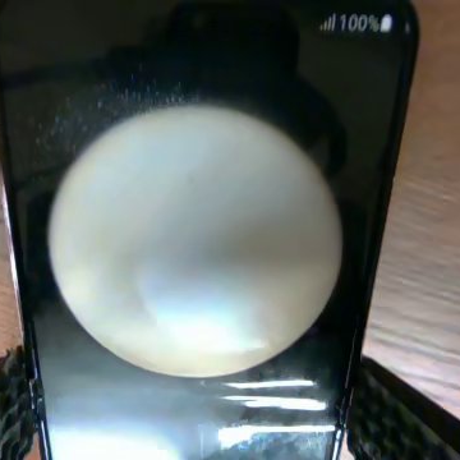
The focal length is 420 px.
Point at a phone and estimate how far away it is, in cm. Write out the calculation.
Pixel: (197, 243)
Opposite edges: (10, 230), (382, 230)
Size in pixels = 382 - 10 = 372 px
Real size ≈ 6.8 cm
Distance = focal length · real size / size in pixels = 420 · 6.8 / 372 = 7.7 cm
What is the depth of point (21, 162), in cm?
7.1
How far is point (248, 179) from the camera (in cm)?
6.9
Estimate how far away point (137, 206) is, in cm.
7.1
